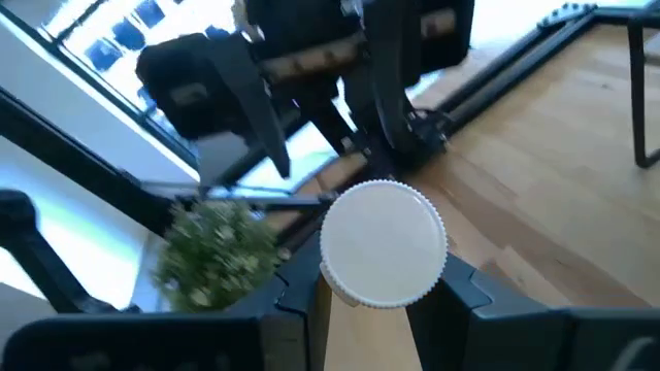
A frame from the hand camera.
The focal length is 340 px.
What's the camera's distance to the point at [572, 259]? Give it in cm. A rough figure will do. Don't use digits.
thirty-four centimetres
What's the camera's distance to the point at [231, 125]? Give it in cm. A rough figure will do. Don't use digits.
twenty centimetres
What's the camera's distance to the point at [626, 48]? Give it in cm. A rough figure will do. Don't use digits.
forty-eight centimetres
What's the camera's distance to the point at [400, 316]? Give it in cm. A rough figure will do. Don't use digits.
forty-one centimetres
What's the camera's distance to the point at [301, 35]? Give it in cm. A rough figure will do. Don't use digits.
eighteen centimetres
